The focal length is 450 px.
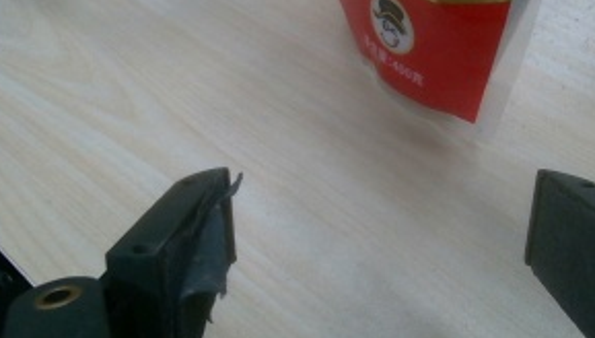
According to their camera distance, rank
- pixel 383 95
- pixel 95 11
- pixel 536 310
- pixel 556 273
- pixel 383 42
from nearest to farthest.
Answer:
pixel 556 273 < pixel 536 310 < pixel 383 42 < pixel 383 95 < pixel 95 11

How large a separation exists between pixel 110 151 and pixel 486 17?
138mm

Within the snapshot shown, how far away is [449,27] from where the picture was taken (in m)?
0.13

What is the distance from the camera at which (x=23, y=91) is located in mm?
193

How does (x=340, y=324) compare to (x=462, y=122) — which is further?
(x=462, y=122)

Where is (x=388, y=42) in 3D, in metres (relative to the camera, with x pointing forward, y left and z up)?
(0.157, -0.033, 0.045)

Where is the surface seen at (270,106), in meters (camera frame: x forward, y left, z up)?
(0.183, 0.010, 0.025)

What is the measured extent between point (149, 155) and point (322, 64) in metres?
0.08

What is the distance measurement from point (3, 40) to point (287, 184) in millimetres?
151

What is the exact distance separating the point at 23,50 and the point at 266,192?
133 millimetres

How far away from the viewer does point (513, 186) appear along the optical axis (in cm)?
15.7

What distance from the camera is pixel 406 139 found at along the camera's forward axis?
0.559 ft

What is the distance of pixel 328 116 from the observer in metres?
0.18

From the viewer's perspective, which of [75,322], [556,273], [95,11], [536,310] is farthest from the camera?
[95,11]

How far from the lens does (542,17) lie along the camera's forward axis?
0.674 ft

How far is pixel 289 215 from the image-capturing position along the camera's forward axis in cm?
15.3

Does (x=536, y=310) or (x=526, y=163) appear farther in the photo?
(x=526, y=163)

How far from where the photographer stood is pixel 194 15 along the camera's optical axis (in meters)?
0.22

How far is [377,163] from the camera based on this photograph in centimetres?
16.5

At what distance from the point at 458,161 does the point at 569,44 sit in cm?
9.1

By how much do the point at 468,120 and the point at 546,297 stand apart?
6.6 centimetres

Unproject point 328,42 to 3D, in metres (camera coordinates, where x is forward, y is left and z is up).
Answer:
(0.201, -0.015, 0.057)

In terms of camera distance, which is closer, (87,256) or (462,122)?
(87,256)
